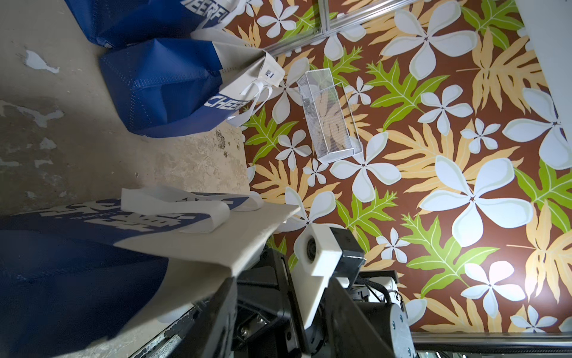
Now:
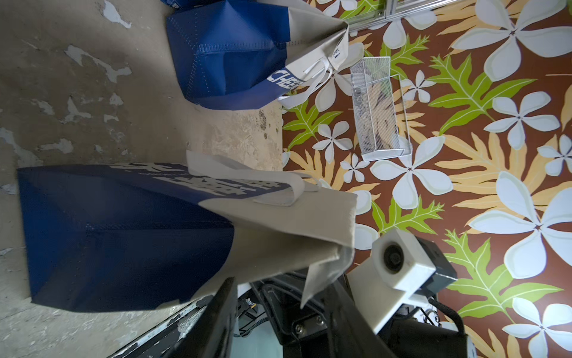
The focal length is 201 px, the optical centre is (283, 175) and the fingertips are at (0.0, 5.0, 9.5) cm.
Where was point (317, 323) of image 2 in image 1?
[258, 322]
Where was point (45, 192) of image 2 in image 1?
out of view
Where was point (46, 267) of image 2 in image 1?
out of view
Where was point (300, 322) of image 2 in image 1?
[245, 324]
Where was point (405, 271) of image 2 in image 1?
[316, 259]
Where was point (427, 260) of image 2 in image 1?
[335, 246]
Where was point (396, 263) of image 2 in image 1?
[314, 254]
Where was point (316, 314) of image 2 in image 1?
[256, 314]
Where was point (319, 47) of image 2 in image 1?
[246, 73]
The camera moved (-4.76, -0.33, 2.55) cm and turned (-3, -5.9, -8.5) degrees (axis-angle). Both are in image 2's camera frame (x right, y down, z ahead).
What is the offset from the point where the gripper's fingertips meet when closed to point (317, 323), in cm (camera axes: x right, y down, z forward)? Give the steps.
Match in image 1: (258, 322)
Lens distortion: small
Corrected for the turn = (258, 322) rotated by (3, 5.9, 8.5) degrees = (260, 301)
Shift in x = 260 − 317 = -57 px
Pixels from centre = 260 − 283 = -23 px
Depth = (focal length × move right − pixels from centre × move ahead) / shift = (201 × (-4.76) − (-23) × 2.55) / (-57) = (-956.76 − (-58.65)) / (-57) = -898.11 / (-57) = 15.8 cm
Right of the camera ≈ 2.7 cm
Down from the camera ≈ 10.9 cm
Offset = (right, down, depth) − fingertips = (2.7, 10.9, 15.8) − (0.0, 5.0, 9.5) = (2.7, 5.9, 6.3) cm
Between the fingers? no
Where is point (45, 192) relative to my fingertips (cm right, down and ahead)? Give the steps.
Match in image 1: out of view, so can't triangulate
Depth by eye ≈ 14.5 cm
Right of the camera = (x − centre x) × depth / focal length = (45 − 283) × 14.5 / 201 = -17.2 cm
Down from the camera = (y − centre y) × depth / focal length = (192 − 175) × 14.5 / 201 = 1.2 cm
Offset = (right, down, depth) − fingertips = (-17.2, 1.2, 14.5) − (0.0, 5.0, 9.5) = (-17.2, -3.8, 5.0) cm
Between the fingers? no
